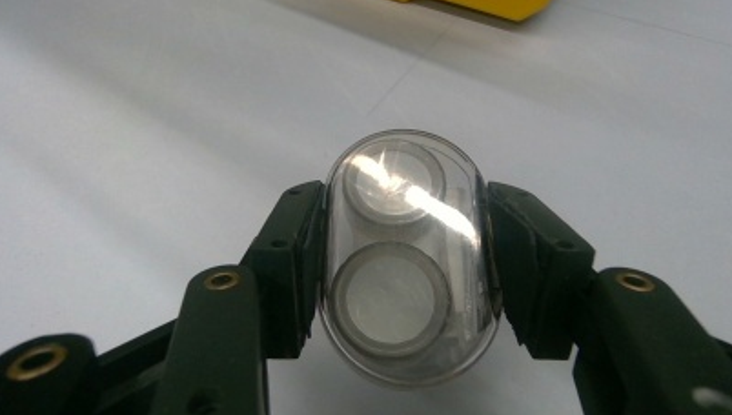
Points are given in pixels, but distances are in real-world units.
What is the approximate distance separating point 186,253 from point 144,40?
14.6 centimetres

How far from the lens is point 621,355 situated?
54 mm

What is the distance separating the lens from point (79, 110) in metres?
0.192

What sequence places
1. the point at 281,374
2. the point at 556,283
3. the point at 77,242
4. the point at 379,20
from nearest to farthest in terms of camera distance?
the point at 556,283
the point at 281,374
the point at 77,242
the point at 379,20

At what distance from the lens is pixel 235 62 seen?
0.207 m

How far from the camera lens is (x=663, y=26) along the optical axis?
20.8 cm

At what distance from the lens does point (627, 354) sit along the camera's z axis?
0.174ft

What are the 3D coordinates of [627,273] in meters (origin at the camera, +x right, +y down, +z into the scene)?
(0.045, 0.011, 0.067)

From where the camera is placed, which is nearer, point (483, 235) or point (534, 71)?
point (483, 235)

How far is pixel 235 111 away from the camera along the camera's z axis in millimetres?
186

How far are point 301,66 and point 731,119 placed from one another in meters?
0.198

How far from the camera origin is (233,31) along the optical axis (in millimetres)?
222

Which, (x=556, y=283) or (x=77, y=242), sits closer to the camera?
(x=556, y=283)

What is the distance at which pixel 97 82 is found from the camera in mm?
203

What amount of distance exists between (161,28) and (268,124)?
0.110m

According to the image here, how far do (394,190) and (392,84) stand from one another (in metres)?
0.120

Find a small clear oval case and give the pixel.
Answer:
[408, 257]

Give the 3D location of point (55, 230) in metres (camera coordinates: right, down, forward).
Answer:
(-0.120, 0.009, 0.154)
